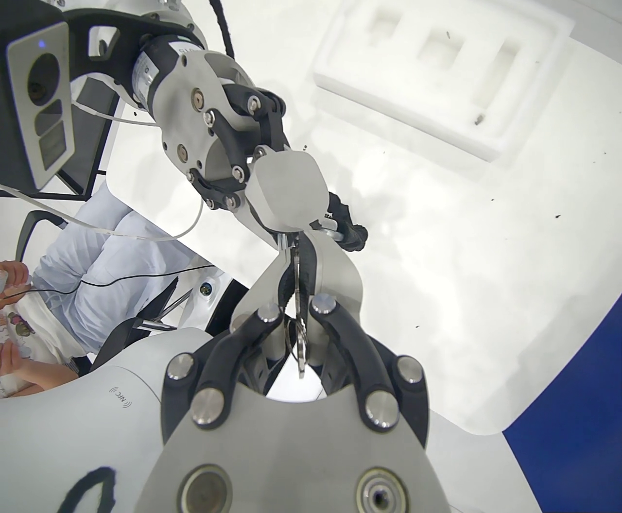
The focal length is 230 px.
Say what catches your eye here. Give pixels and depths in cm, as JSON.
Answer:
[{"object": "key", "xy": [296, 272], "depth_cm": 11.3}]

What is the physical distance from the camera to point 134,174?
535 millimetres

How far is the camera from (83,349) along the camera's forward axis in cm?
67.9

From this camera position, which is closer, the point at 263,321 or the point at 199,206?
the point at 263,321

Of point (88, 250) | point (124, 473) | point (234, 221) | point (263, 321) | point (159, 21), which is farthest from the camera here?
point (88, 250)

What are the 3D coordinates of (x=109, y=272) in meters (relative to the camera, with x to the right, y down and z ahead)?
(-0.579, 0.082, 0.660)

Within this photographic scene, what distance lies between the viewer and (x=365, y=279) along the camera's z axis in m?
0.403

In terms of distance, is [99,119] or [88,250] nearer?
[88,250]

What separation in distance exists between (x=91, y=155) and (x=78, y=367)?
0.768m

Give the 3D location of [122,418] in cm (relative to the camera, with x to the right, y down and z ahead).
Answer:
(-24.4, 23.3, 28.6)

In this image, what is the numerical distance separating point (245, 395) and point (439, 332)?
0.404 m

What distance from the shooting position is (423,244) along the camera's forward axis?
0.369 metres

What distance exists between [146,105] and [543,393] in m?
0.630

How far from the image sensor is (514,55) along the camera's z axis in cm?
28.3

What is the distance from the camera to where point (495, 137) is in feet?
0.968

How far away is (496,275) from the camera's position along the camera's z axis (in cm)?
34.0

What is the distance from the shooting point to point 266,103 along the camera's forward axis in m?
0.127

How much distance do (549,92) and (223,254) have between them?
0.603 meters
